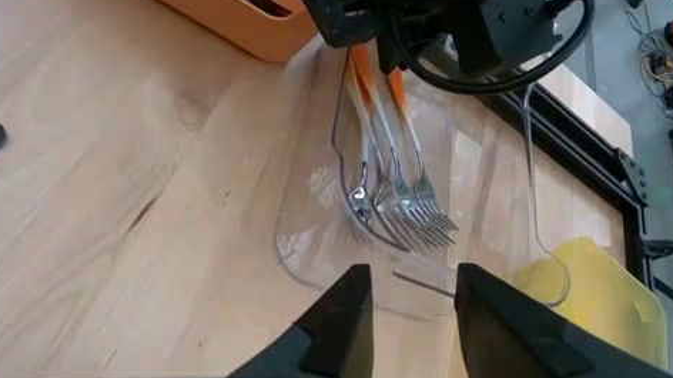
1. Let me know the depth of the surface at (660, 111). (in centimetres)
306.3 cm
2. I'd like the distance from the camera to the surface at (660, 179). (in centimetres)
264.9 cm
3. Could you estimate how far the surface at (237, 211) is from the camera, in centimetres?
30.2 cm
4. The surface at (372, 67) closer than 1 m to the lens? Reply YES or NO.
YES
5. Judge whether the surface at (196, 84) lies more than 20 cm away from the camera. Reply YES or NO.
YES
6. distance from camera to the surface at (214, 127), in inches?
12.6 in
